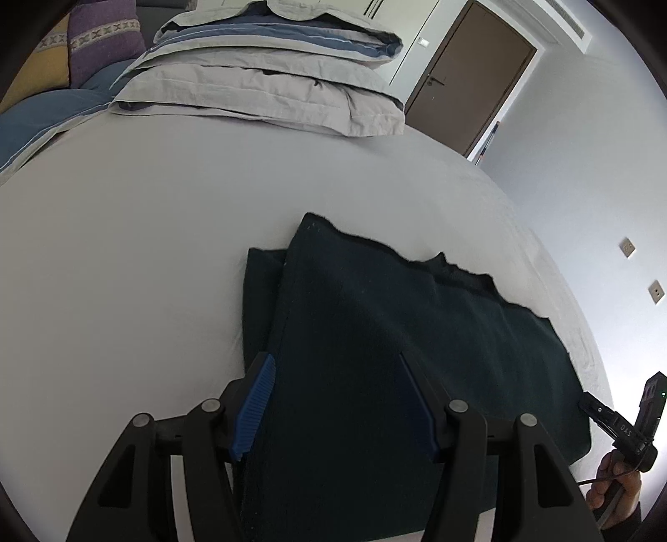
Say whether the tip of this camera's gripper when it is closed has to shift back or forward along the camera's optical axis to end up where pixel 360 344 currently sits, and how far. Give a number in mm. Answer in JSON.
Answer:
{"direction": "forward", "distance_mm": 62}

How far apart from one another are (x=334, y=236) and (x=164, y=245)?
0.17 metres

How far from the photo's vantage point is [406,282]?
0.26m

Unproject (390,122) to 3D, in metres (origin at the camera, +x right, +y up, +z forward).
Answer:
(0.129, 0.370, 0.479)

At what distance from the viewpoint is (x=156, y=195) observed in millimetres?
225

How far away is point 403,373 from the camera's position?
0.10 m

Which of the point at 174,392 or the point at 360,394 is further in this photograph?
the point at 360,394

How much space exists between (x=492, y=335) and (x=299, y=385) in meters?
0.25

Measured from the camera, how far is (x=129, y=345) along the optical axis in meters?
0.13

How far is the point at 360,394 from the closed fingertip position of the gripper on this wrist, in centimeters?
5.7

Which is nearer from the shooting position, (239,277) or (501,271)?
(239,277)

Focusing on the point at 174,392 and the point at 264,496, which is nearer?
the point at 264,496

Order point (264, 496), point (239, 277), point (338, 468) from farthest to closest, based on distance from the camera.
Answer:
point (239, 277) → point (338, 468) → point (264, 496)

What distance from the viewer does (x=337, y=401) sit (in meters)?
0.16

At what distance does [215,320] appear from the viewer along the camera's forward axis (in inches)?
6.88

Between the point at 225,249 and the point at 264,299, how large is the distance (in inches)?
2.77

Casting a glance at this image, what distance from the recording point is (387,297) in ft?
0.77

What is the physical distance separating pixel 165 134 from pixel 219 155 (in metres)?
0.14

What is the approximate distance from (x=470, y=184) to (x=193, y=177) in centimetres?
84.8

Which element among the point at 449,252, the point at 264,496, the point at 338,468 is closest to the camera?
the point at 264,496

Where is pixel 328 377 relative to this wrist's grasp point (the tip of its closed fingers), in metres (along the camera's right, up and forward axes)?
(-0.003, -0.027, 0.037)

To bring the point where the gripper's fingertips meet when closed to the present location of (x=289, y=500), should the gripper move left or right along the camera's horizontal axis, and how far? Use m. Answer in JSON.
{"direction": "left", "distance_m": 0.025}

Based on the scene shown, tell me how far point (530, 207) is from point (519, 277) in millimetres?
1615

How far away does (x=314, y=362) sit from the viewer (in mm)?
171

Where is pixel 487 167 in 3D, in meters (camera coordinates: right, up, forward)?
(1.542, 1.198, 2.020)

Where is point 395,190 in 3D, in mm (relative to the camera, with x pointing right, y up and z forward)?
(113, 175, 429)

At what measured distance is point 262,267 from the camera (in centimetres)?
20.3
